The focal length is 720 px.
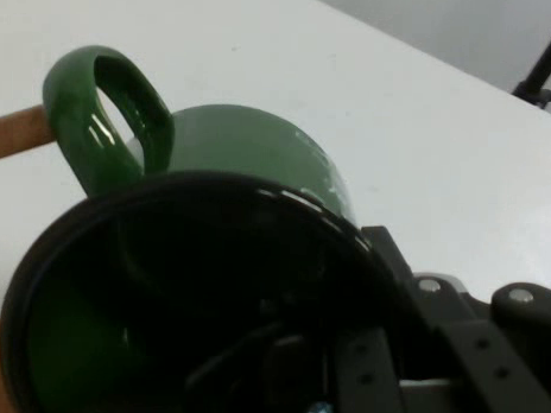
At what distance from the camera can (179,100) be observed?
1.480 feet

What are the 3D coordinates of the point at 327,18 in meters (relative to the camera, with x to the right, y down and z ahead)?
(0.041, -0.152, 0.577)

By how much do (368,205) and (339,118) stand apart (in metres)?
0.080

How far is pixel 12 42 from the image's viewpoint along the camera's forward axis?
44.0cm

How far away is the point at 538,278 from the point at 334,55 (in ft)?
0.715

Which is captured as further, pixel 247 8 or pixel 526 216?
pixel 247 8

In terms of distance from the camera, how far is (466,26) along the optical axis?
98.4 cm

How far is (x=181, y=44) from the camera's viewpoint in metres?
0.492

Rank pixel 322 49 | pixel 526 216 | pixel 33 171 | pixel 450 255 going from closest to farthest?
pixel 33 171 → pixel 450 255 → pixel 526 216 → pixel 322 49

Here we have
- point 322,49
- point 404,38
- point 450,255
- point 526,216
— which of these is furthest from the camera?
point 404,38

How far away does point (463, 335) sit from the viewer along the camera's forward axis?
0.410ft

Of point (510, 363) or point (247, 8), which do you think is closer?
point (510, 363)

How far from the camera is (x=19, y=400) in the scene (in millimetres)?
148

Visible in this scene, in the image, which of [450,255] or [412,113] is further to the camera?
[412,113]

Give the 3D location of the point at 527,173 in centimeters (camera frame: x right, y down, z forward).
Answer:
(17.7, -2.3, 51.7)

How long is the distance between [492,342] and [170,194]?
6.1 cm

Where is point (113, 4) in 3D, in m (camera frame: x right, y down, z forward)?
(-0.114, -0.143, 0.499)

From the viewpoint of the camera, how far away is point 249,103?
47.2 cm

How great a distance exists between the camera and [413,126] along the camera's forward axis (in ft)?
1.683

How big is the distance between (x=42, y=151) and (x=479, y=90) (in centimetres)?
34.8

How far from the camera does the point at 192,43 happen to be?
1.633 feet

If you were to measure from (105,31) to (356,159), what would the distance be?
0.188 metres

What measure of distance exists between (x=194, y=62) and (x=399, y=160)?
0.153 m
